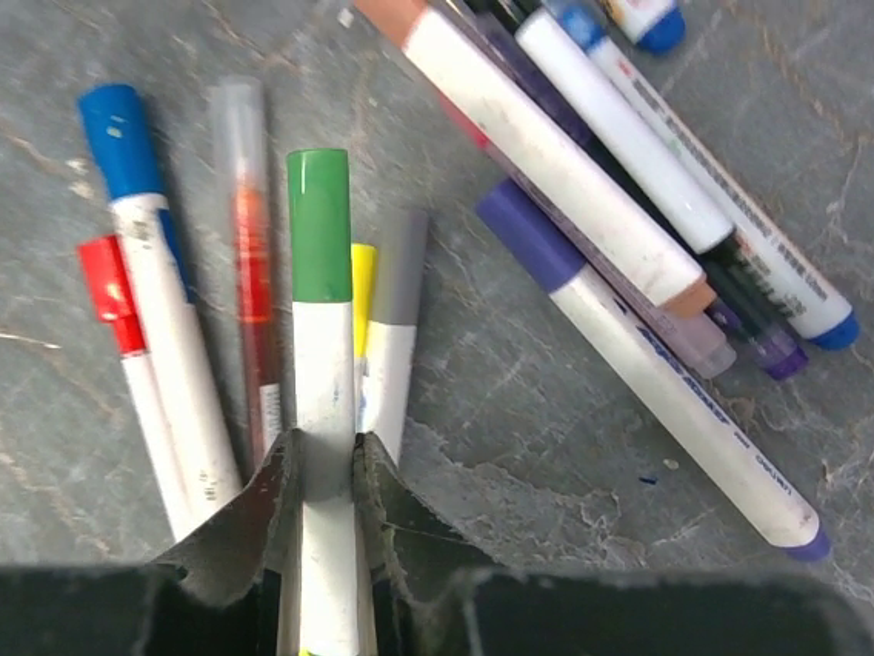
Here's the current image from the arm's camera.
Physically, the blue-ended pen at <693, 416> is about 12.1 centimeters in length.
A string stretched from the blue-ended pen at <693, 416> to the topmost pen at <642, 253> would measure 4.4 centimeters.
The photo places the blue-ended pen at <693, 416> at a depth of 16.4 centimeters.
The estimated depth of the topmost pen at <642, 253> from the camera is 15.1 centimeters.
